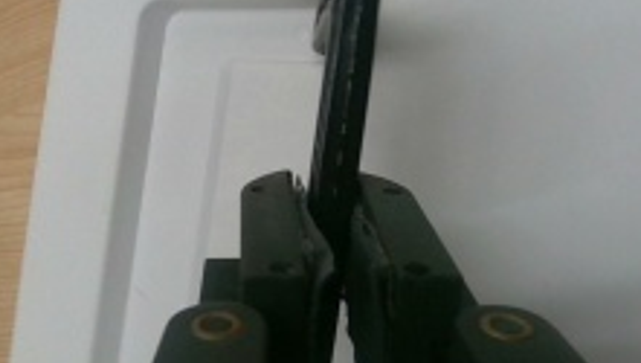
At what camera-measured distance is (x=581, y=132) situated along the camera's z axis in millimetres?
135

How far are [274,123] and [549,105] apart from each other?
6.1 centimetres

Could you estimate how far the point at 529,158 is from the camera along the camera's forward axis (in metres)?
0.137

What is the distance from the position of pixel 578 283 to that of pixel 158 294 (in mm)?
101

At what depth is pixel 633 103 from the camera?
0.133 metres

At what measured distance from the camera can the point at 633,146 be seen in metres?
0.133

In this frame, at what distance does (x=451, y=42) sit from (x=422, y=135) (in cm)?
2.2

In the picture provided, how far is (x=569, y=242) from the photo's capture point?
134mm

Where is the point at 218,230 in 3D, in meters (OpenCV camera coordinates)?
(-0.026, 0.012, 0.158)

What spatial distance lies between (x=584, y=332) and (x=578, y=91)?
0.050 meters

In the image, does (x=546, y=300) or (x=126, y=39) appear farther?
(x=126, y=39)

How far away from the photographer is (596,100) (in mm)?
135

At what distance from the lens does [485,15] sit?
144 millimetres

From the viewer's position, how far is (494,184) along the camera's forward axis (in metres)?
0.139

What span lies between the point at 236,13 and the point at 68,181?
0.068 m

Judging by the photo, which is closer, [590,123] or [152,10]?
[590,123]

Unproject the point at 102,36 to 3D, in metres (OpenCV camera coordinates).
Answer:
(-0.061, -0.041, 0.172)

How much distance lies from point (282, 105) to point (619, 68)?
0.073 meters

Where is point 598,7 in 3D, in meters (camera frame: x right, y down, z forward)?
(0.058, -0.036, 0.137)

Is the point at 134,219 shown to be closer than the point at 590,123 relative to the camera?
No

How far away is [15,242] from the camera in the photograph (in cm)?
21.9
